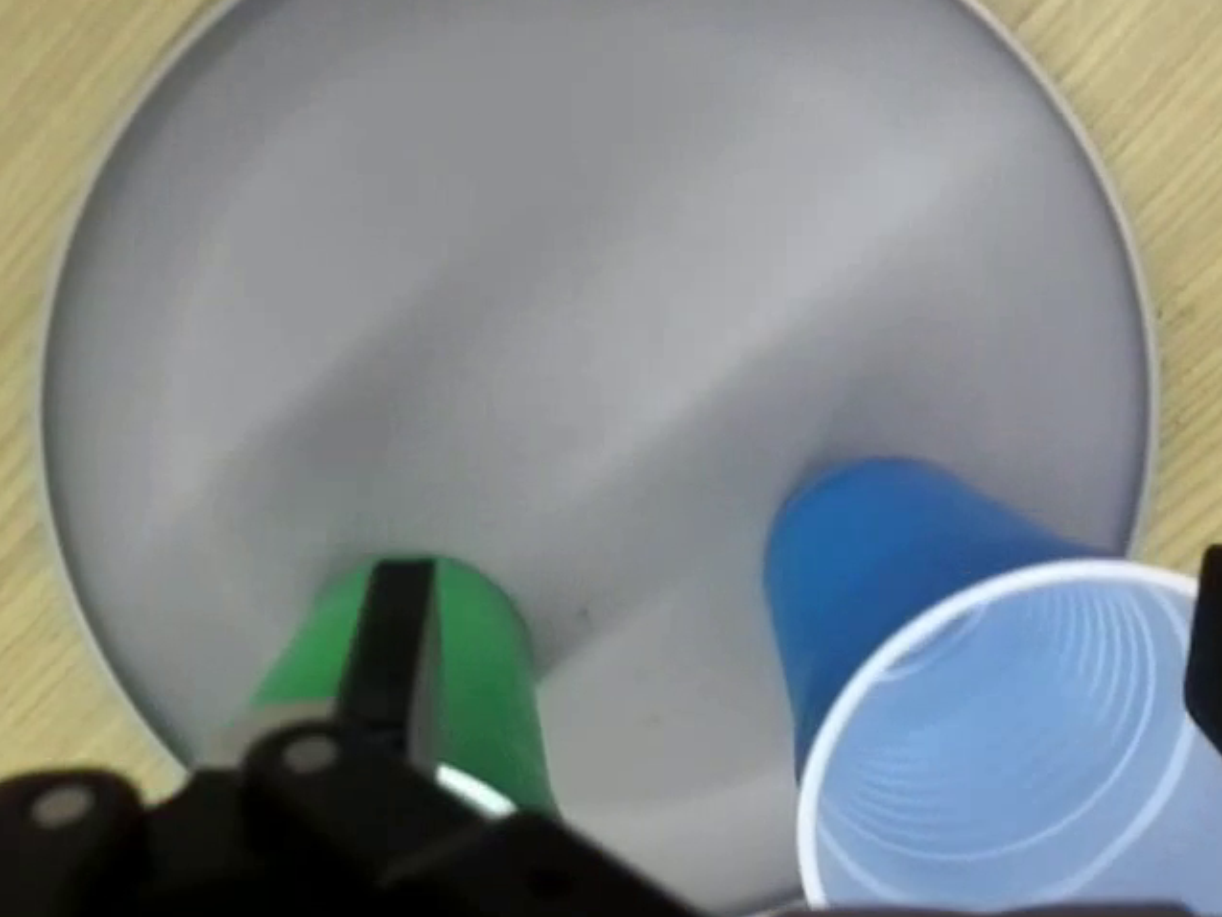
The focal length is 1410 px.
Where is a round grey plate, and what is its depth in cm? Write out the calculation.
Location: (580, 200)
Opposite edges: (81, 216), (1140, 516)
Apparent size = √((1140 - 81)² + (516 - 216)²) = 1101 px
Physical size ≈ 26.2 cm
Depth = focal length · physical size / apparent size = 1410 · 26.2 / 1101 = 33.6 cm
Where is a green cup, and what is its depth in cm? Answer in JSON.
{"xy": [486, 658], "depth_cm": 30.4}
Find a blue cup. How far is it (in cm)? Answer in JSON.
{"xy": [885, 564], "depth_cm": 27.3}
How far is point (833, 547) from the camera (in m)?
0.298
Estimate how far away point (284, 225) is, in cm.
32.4
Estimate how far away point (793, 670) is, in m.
0.285
